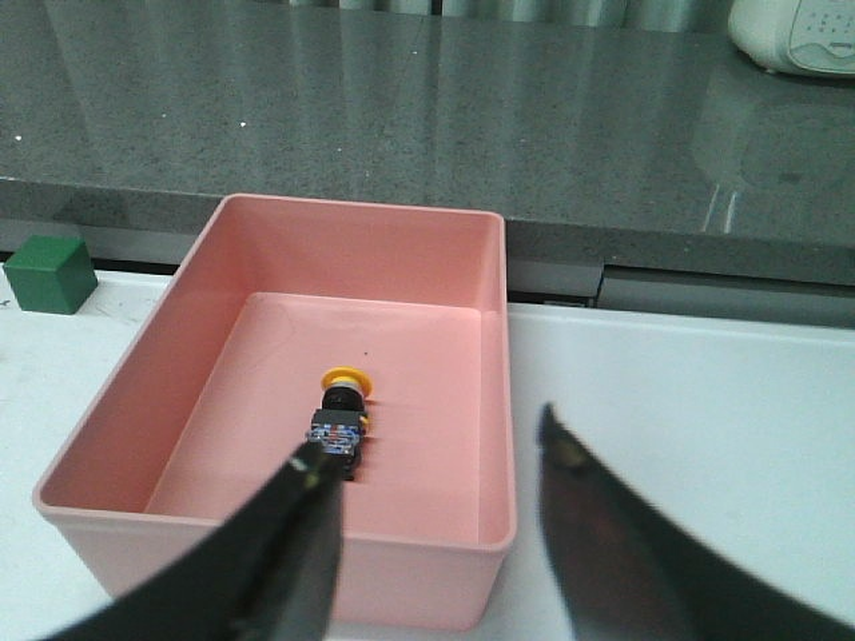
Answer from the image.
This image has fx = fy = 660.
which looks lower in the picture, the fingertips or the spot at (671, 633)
the spot at (671, 633)
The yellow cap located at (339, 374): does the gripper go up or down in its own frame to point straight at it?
down
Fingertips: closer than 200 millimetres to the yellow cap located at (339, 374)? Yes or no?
no
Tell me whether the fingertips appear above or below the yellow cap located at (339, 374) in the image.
below
